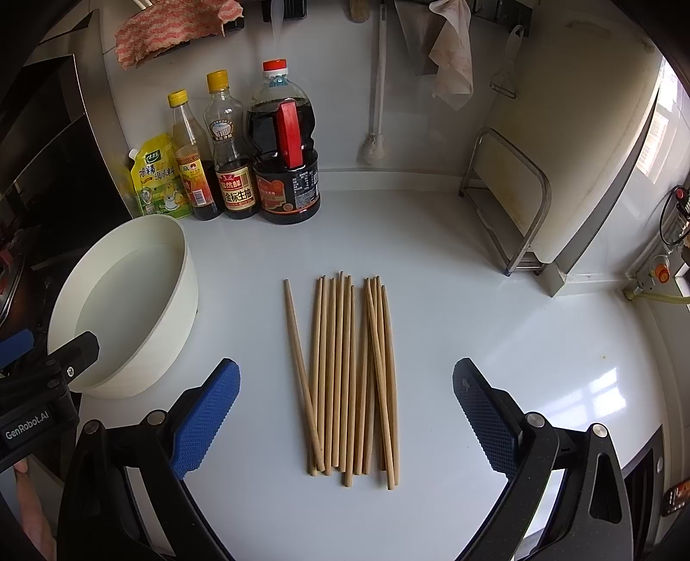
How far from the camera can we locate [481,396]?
0.081 meters

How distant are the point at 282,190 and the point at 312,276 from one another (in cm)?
13.7

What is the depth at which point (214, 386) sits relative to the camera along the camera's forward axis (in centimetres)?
8.6

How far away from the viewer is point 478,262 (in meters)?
0.379

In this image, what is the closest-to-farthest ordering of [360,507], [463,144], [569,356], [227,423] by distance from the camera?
[360,507] < [227,423] < [569,356] < [463,144]

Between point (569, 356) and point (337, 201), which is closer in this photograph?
point (569, 356)

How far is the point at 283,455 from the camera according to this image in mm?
224

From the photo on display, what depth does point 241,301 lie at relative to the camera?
1.088ft

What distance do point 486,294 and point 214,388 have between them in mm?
360

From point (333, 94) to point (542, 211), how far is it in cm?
35.4

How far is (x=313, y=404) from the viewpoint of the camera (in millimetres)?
255

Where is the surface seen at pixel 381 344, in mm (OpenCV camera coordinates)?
(39, 56, 294)

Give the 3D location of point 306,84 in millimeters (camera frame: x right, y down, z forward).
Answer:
(-63, -330, 318)

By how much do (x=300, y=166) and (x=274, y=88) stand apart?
0.124m

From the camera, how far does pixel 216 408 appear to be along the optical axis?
8.6cm

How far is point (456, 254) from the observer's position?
386 millimetres

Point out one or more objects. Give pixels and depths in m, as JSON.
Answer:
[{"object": "metal rack", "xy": [508, 203], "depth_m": 0.342}, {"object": "basin", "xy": [130, 302], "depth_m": 0.298}]

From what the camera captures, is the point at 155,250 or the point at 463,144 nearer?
the point at 155,250
